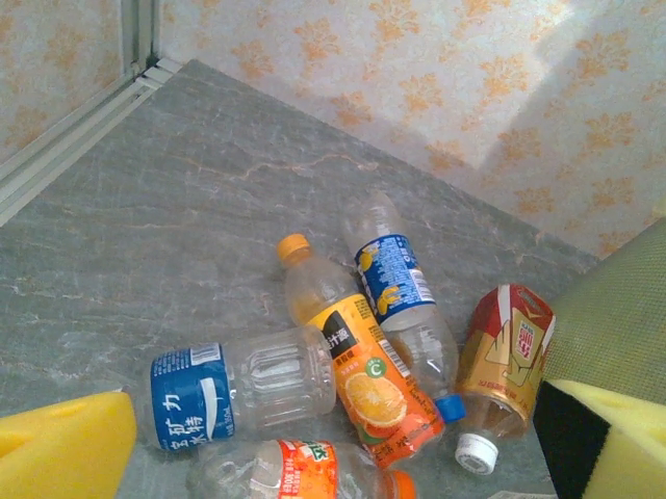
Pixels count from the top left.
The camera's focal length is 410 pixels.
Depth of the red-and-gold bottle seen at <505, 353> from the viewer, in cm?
35.9 cm
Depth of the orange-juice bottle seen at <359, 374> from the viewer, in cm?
31.2 cm
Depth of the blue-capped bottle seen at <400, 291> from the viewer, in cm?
36.9 cm
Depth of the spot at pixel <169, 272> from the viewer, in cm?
36.2 cm
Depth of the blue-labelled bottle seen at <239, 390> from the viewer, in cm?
26.4 cm
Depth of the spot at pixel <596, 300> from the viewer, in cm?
38.6 cm
